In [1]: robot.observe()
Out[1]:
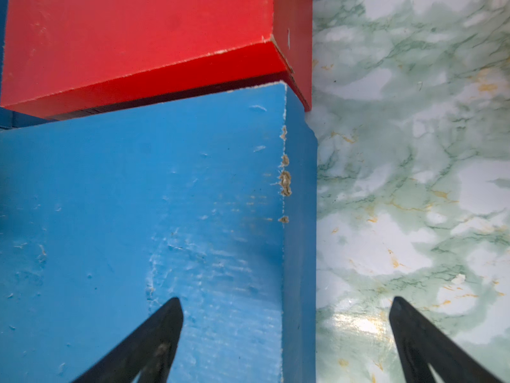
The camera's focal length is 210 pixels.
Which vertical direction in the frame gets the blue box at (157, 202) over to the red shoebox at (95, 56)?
up
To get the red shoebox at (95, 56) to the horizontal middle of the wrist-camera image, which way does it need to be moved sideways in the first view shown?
right
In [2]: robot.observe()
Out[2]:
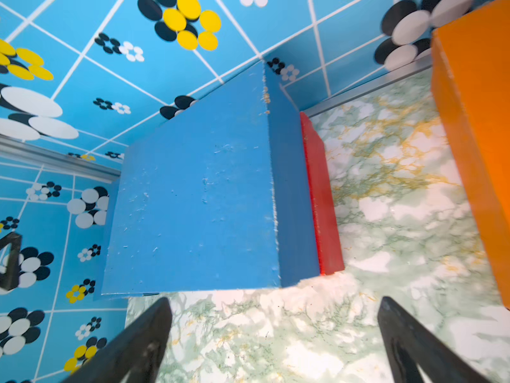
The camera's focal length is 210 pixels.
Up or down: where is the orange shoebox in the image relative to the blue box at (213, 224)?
up
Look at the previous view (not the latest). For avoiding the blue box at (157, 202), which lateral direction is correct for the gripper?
right
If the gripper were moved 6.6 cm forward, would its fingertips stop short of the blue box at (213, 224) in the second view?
yes
